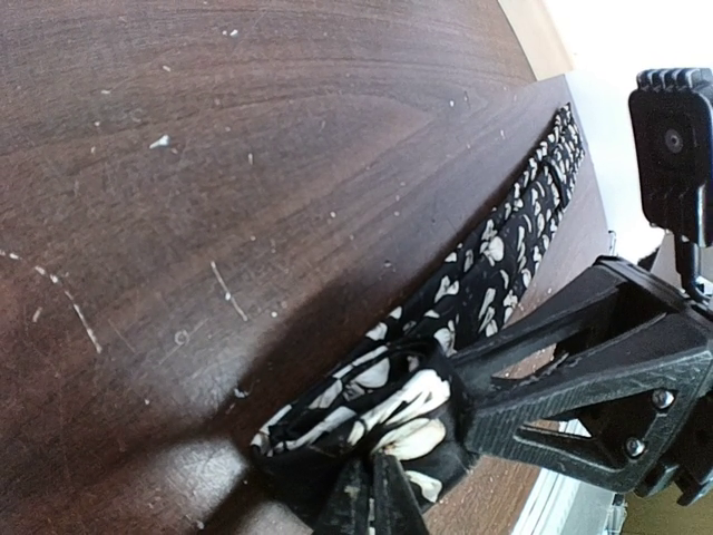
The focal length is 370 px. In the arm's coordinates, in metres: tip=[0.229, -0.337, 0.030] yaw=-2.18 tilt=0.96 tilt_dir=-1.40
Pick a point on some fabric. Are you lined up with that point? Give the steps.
Fabric: at (394, 400)
Going straight down, the gripper lands at: (319, 452)
Gap right in the image ~ -0.003 m
Gap up in the image ~ 0.021 m
Image right, in the arm's axes = (cos(yaw), sin(yaw)) = (cos(-2.18), sin(-2.18)) = (-0.572, -0.820)
Image up, in the arm's axes = (-sin(yaw), cos(yaw)) = (0.820, -0.572)
Move = gap right * image right + gap up * image up = -0.003 * (-0.572, -0.820) + 0.021 * (0.820, -0.572) = (0.019, -0.010) m
New position = tip + move = (0.229, -0.337) + (0.019, -0.010) = (0.248, -0.347) m
Distance to move = sqrt(0.019**2 + (-0.010)**2) = 0.021 m
Lined up (within 0.02 m)? 0.021 >= 0.02, so no
